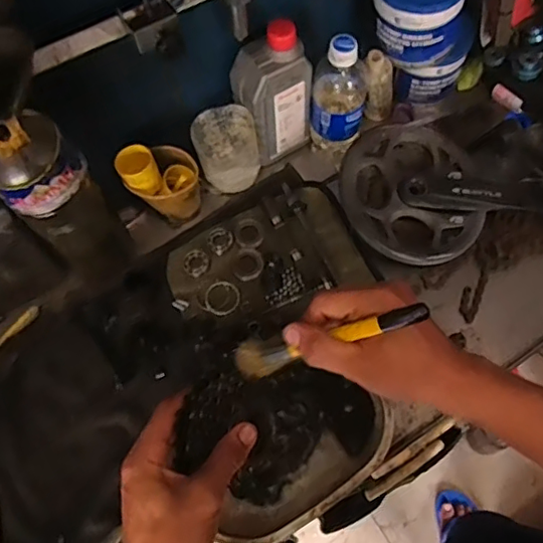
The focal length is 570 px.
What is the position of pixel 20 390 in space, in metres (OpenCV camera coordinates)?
(-0.262, 0.124, 0.618)

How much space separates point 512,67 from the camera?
71.0 cm

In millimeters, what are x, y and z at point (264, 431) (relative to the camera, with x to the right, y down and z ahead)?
(-6, 159, 572)

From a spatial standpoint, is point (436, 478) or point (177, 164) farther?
point (436, 478)

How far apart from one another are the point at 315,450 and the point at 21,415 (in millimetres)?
304

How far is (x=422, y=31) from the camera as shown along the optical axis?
61.4 centimetres

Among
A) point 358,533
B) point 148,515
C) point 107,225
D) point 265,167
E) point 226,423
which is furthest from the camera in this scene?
point 358,533

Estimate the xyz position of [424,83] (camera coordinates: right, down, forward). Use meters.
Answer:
(0.194, -0.238, 0.710)

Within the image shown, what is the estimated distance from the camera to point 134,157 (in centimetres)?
62.0

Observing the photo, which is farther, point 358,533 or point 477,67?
point 358,533

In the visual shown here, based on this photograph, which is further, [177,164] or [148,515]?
[177,164]

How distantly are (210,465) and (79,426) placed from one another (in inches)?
9.59

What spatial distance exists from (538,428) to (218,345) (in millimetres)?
342

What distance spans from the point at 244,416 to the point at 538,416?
216 millimetres

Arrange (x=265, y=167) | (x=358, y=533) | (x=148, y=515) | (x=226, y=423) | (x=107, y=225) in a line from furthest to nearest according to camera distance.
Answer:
(x=358, y=533) → (x=265, y=167) → (x=107, y=225) → (x=226, y=423) → (x=148, y=515)

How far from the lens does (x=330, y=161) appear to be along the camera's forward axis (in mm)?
737

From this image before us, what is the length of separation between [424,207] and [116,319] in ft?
1.232

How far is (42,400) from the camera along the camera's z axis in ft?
2.022

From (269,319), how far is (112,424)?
0.643ft

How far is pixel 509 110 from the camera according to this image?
2.402ft

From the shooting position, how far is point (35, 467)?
0.585m

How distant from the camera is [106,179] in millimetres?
649

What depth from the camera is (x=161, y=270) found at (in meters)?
0.670
